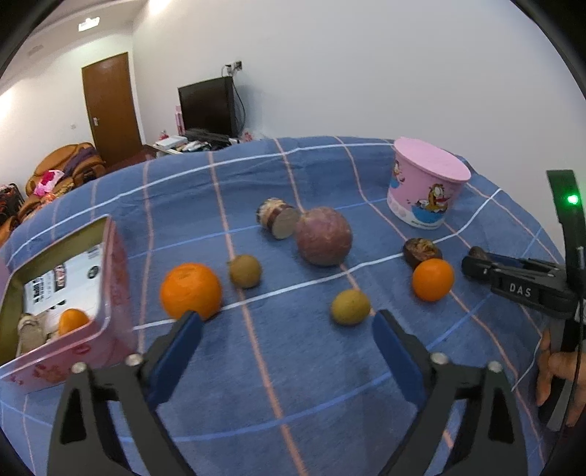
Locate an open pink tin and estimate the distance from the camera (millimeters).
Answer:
[114, 293], 132 millimeters

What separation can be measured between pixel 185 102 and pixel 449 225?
2011 millimetres

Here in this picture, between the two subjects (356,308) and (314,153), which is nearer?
(356,308)

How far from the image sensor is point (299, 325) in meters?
0.153

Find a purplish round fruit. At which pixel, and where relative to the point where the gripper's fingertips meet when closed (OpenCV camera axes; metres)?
[324,236], offset (0.029, -0.045, 0.037)

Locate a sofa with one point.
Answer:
(66, 168)

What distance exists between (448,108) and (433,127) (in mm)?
116

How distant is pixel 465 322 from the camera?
14.1 centimetres

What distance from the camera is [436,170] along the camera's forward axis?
0.601 feet

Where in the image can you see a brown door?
(110, 106)

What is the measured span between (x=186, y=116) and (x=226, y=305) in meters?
2.002

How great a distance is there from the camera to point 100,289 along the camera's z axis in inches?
4.53

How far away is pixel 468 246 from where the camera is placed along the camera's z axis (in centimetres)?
21.2

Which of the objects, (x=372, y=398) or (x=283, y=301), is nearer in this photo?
(x=372, y=398)

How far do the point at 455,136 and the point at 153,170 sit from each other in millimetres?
973

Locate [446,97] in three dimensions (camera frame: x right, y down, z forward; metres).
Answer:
(0.613, -0.589, 0.538)

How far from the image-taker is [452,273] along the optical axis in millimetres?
150

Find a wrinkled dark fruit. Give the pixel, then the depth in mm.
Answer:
[422,252], 181 mm

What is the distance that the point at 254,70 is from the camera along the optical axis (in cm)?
106.5

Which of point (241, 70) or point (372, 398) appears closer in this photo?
point (372, 398)

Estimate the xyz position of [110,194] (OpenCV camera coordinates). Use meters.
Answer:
(-0.232, -0.074, 0.220)

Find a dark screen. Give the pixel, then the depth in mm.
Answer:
(207,106), 1304 mm

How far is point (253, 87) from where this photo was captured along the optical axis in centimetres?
114.5
